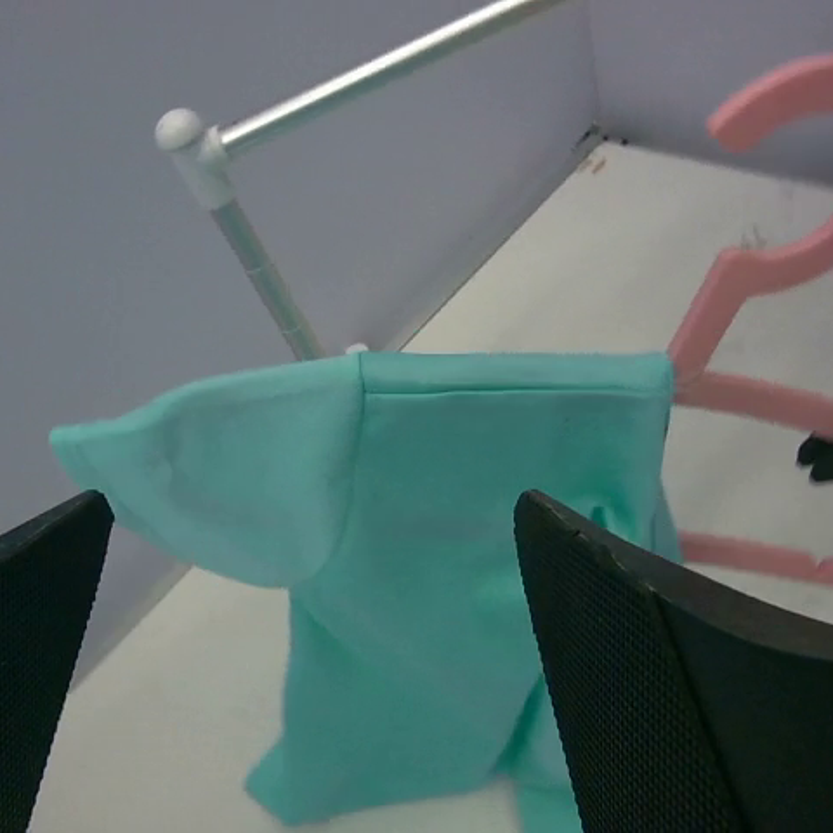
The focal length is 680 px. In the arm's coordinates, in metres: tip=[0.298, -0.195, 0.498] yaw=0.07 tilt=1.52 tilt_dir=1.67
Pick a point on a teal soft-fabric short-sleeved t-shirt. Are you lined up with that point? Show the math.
Teal soft-fabric short-sleeved t-shirt: pixel (358, 481)
Spot straight below the gripper: (593, 828)
Gap right in the image ≈ -0.030 m
Gap up in the image ≈ 0.088 m
Image right, in the arm's axes = (cos(yaw), sin(yaw)) = (cos(0.07), sin(0.07)) = (0.998, 0.070)
Image up, in the arm's axes = (-sin(yaw), cos(yaw)) = (-0.070, 0.998)
Move = gap right × image right + gap up × image up = -0.030 × (0.998, 0.070) + 0.088 × (-0.070, 0.998) = (-0.036, 0.086) m
New position = tip + move = (0.298, -0.195) + (-0.036, 0.086) = (0.262, -0.109) m
Distance to move = √((-0.036)² + 0.086²) = 0.093 m
Lined up (within 0.02 m)? 0.093 ≥ 0.02, so no
